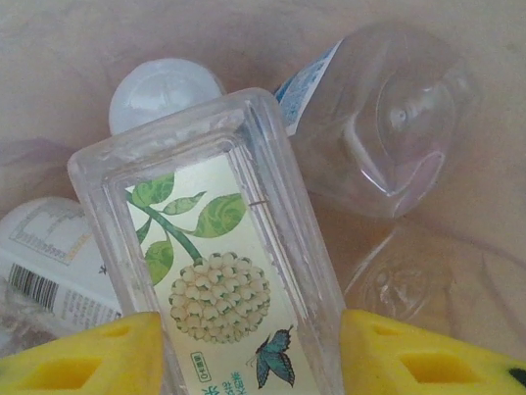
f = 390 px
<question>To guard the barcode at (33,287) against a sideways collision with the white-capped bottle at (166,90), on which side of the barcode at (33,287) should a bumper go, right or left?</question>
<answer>right</answer>
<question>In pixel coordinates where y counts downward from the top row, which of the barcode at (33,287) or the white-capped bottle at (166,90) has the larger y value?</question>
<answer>the barcode</answer>
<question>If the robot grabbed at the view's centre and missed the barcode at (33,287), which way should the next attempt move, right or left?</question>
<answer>left</answer>
